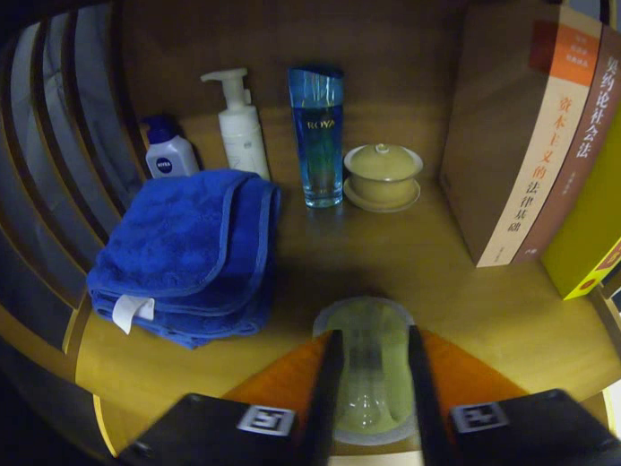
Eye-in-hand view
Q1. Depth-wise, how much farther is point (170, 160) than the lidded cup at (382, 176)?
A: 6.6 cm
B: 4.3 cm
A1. B: 4.3 cm

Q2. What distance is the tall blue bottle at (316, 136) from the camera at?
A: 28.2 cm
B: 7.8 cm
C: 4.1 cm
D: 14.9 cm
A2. A: 28.2 cm

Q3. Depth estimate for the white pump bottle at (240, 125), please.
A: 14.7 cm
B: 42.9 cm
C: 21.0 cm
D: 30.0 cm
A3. D: 30.0 cm

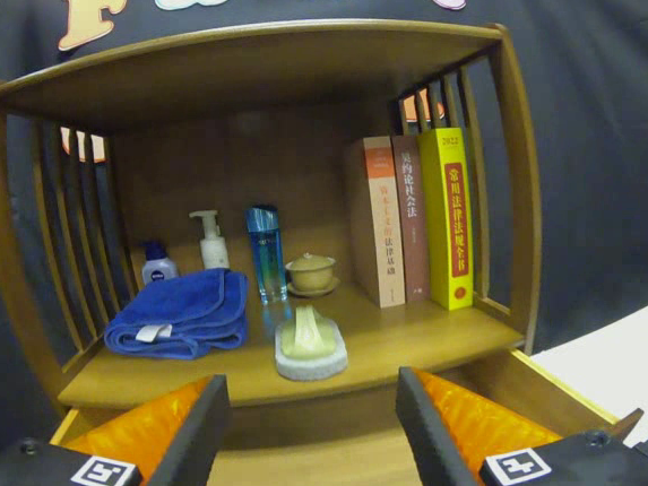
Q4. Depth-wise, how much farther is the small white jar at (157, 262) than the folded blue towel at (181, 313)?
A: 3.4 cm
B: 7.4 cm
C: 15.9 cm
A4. C: 15.9 cm

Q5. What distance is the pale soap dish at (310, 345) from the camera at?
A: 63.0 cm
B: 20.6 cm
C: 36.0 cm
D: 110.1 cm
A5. C: 36.0 cm

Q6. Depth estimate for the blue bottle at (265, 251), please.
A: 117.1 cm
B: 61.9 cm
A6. B: 61.9 cm

